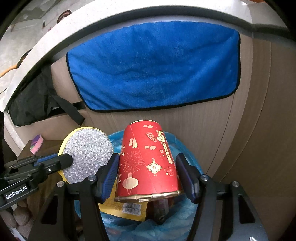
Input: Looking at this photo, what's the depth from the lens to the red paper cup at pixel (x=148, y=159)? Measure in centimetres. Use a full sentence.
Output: Seen from the camera, the red paper cup at pixel (x=148, y=159) lies at a depth of 9.2 centimetres.
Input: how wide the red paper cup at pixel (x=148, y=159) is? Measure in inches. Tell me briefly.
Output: The red paper cup at pixel (x=148, y=159) measures 2.0 inches across.
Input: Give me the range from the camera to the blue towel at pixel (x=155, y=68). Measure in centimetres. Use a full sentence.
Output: The estimated depth of the blue towel at pixel (x=155, y=68) from the camera is 18.0 centimetres.
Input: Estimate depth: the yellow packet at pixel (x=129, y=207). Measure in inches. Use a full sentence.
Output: Relative to the camera, the yellow packet at pixel (x=129, y=207) sits at a depth of 6.7 inches.
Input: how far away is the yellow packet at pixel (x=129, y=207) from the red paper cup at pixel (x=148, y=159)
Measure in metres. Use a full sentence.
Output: distance from the red paper cup at pixel (x=148, y=159) to the yellow packet at pixel (x=129, y=207) is roughly 0.149 metres
